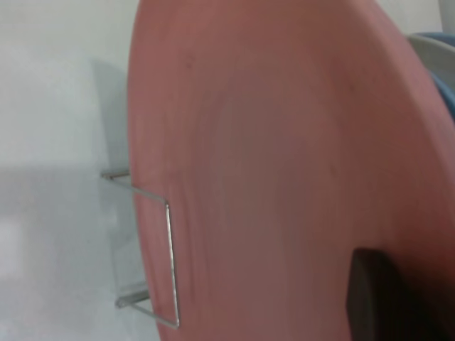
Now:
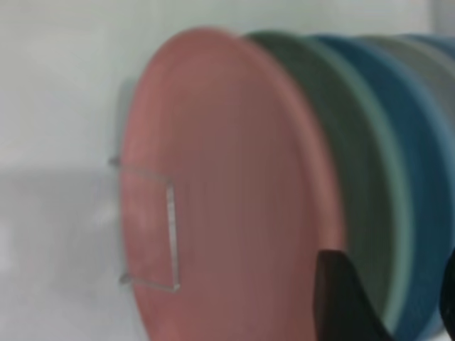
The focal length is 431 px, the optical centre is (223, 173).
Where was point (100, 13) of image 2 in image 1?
[91, 12]
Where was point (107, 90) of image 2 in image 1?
[100, 97]
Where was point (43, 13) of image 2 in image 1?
[28, 13]
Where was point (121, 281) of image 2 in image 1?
[117, 305]
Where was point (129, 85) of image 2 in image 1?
[124, 91]
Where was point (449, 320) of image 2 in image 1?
on the gripper
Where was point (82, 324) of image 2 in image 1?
out of view
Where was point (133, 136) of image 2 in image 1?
[128, 147]
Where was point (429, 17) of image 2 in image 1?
[444, 15]
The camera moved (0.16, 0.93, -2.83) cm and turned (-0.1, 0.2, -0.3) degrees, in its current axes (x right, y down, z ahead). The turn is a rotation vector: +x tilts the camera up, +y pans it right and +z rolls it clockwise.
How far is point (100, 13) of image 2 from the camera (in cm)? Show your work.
In image 1: (91, 12)
Lens distortion: small
With the camera's turn undone = (91, 12) rotated by (0.1, -0.2, 0.3) degrees = (90, 10)
Shift in x = 90 - 100 = -10 px
Pixels from centre = 90 - 223 = -133 px
Depth = (focal length * move right - pixels from centre * move ahead) / shift = (431 * 0.16 - (-133) * (-2.83)) / (-10) = (68.96 - 376.39) / (-10) = -307.43 / (-10) = 30.7 cm
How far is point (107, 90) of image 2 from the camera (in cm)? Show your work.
In image 1: (100, 97)
Lens distortion: small
With the camera's turn undone = (100, 97) rotated by (0.1, -0.2, 0.3) degrees = (99, 95)
Shift in x = 99 - 107 = -8 px, too small to triangulate
Depth: about 31.8 cm
